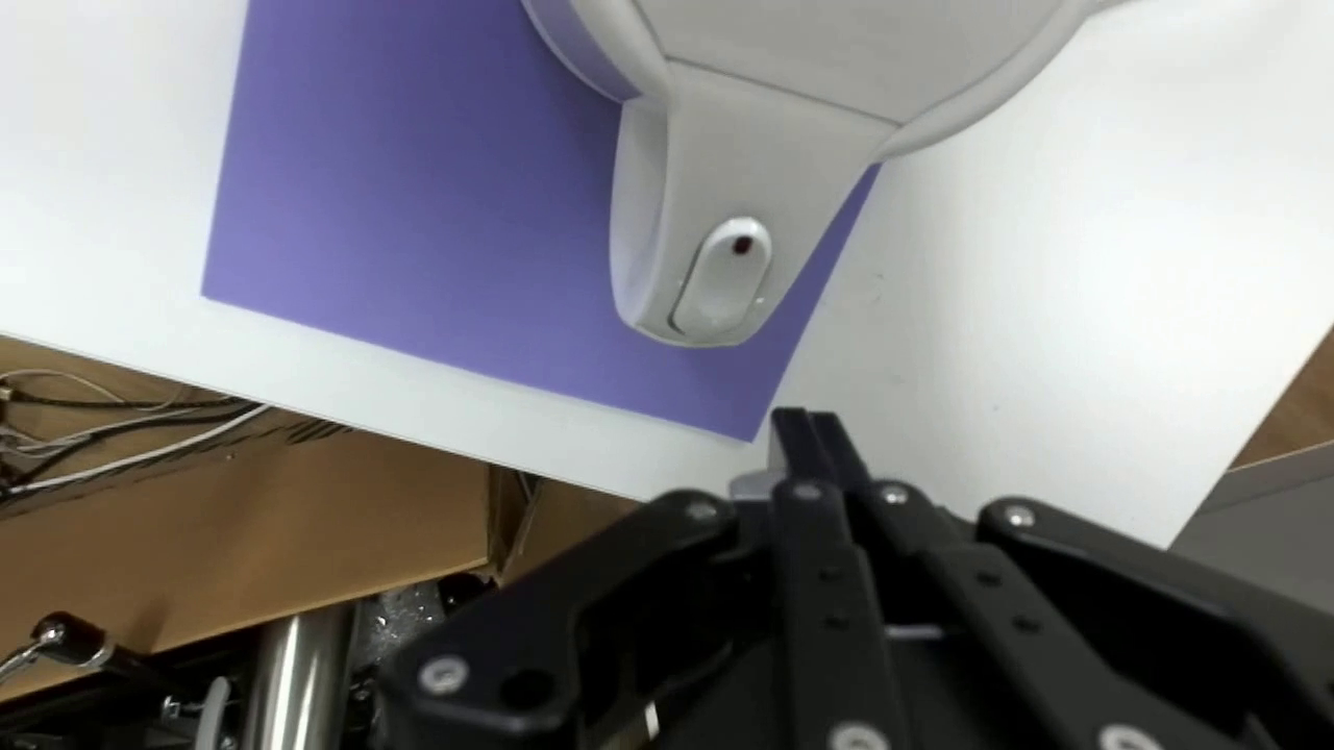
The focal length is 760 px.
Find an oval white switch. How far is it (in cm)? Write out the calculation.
Pixel: (721, 275)
Opposite edges: (693, 266), (756, 293)
Size in the image = sqrt((756 - 693)^2 + (293 - 266)^2) = 69 px
True size ≈ 1.6 cm
Depth = focal length * true size / size in the image = 760 * 1.6 / 69 = 17.6 cm
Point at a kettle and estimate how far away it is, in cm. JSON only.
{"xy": [856, 46], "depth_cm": 14.5}
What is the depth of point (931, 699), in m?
0.086
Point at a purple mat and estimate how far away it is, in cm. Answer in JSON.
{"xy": [417, 209], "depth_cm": 31.9}
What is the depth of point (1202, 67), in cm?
35.7
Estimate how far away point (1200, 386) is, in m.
0.429
